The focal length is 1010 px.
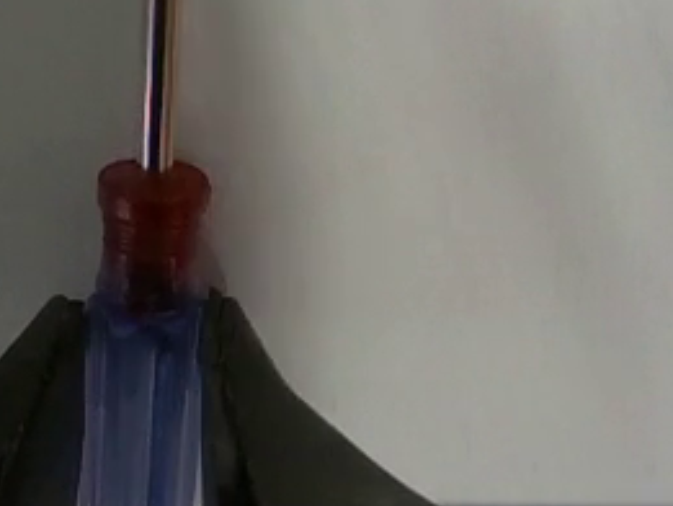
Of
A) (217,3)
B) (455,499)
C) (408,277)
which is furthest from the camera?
(455,499)

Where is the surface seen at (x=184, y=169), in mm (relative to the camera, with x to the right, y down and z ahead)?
(-21, -12, 137)

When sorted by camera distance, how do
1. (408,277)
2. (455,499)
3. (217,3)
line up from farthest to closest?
(455,499) → (408,277) → (217,3)

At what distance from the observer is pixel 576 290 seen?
0.504ft

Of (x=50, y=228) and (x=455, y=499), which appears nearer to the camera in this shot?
(x=50, y=228)

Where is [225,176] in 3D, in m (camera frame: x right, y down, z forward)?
(-0.016, -0.011, 0.141)

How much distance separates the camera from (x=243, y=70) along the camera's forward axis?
0.132m

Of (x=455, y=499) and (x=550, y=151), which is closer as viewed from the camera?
(x=550, y=151)

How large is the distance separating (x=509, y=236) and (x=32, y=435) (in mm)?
78

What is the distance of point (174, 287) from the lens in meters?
0.137

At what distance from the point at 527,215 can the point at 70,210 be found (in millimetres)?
65

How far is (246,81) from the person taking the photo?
0.436 ft

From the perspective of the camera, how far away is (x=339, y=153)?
0.140m

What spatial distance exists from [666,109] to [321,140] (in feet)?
0.148

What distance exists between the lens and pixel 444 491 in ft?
0.576

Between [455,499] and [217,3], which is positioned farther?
[455,499]

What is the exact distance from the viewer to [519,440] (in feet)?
0.557

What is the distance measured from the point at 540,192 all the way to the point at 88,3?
6.6cm

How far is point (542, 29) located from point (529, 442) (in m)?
0.071

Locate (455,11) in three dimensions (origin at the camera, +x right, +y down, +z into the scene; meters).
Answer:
(0.015, -0.030, 0.129)

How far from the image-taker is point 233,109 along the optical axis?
13.5cm

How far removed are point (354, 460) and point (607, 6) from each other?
0.071 m

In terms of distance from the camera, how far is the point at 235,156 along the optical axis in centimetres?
13.9
